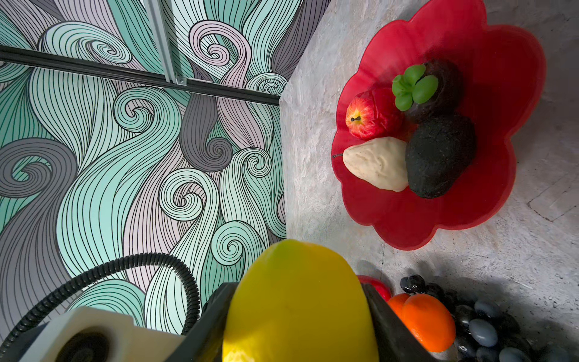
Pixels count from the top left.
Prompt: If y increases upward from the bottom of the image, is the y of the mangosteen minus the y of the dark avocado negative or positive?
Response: positive

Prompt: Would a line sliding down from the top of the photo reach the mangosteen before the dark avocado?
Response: yes

